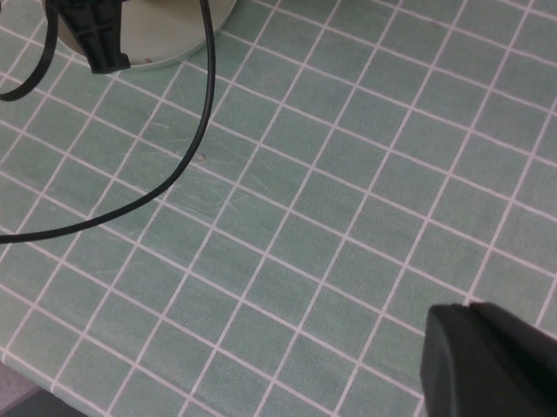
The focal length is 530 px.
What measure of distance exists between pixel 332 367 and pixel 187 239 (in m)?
0.148

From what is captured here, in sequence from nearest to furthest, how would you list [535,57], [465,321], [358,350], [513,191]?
[465,321] < [358,350] < [513,191] < [535,57]

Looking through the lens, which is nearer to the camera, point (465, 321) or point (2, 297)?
point (465, 321)

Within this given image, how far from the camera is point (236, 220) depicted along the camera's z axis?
418mm

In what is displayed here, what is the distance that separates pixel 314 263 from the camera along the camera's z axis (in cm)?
40.3

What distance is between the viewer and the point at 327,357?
38.1 cm

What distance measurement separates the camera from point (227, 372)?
15.12 inches

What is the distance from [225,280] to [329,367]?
0.332ft

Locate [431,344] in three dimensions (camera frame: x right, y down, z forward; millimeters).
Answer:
(29, 25, 99)

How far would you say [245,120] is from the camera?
443 millimetres

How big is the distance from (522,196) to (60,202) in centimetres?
36.6

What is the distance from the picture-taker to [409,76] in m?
0.442

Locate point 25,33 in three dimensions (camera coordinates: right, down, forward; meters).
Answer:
(-0.237, -0.165, 0.488)

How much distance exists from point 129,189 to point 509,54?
32.9cm

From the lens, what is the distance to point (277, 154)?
432 millimetres

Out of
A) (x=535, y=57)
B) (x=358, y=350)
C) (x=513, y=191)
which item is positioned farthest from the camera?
(x=535, y=57)

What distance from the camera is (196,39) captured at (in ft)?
1.529

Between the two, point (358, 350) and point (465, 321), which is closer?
point (465, 321)

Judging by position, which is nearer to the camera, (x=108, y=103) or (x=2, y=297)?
(x=2, y=297)

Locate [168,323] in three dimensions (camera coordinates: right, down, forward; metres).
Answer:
(-0.084, 0.088, 0.398)

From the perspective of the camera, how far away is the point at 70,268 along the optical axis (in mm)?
418

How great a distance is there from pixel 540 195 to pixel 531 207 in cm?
1.1

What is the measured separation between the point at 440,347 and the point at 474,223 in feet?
1.075
